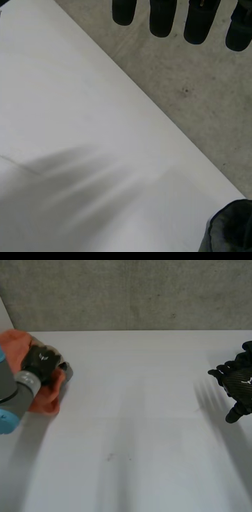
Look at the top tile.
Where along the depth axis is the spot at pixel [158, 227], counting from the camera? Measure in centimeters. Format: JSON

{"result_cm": 30.4}

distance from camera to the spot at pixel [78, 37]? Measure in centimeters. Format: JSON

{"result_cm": 66.9}

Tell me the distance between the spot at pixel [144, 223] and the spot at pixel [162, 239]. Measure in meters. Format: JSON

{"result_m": 0.026}

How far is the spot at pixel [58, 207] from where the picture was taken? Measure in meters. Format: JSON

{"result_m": 0.227}

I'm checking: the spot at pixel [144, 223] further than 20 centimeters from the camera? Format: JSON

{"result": true}

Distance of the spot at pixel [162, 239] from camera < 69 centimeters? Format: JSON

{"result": true}

